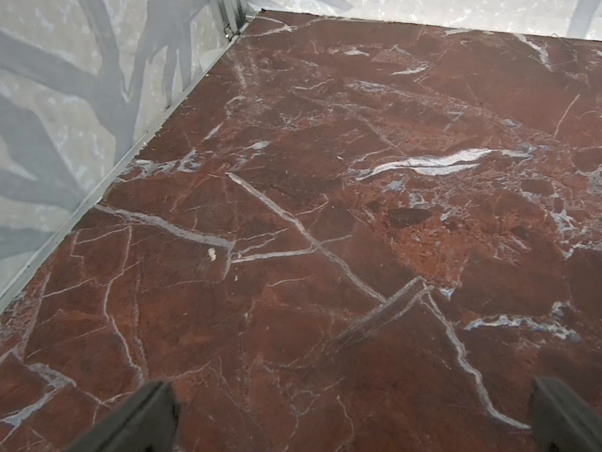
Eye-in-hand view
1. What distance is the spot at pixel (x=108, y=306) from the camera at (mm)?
Approx. 222 mm.
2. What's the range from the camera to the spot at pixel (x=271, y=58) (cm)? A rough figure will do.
Approx. 35 cm.
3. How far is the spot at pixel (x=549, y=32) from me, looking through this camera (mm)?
Approx. 338 mm.
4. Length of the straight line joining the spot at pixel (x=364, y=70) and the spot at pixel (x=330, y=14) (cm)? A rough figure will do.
Approx. 14 cm.
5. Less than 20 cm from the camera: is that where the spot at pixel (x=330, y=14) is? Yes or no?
No.
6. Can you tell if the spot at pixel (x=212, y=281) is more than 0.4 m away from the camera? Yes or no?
No.
